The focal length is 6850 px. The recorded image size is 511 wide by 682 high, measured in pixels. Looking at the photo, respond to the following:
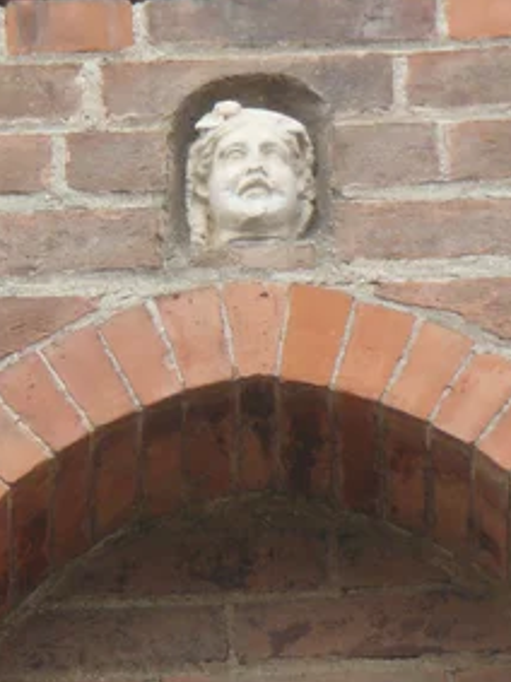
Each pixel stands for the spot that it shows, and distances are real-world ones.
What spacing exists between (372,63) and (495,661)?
99 cm

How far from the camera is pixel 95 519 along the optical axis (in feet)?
34.9

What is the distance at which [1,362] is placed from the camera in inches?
410

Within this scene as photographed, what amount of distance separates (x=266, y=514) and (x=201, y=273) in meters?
0.45

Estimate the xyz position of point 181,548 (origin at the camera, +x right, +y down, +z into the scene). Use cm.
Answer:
(-12, 32, 1074)

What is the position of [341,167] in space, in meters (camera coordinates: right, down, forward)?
(0.13, -0.27, 10.68)

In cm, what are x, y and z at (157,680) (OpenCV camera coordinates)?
(-15, 52, 1051)

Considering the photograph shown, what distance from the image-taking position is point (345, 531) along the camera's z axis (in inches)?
423

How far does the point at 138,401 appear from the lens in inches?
408

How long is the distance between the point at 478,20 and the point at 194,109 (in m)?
0.48

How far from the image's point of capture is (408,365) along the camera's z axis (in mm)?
10386

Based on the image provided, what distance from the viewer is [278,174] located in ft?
34.9

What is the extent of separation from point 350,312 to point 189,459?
370 millimetres

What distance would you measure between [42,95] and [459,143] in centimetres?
66

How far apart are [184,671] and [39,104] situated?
94 cm

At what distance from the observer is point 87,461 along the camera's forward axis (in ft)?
34.2

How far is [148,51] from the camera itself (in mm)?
10860

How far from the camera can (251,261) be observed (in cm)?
1057
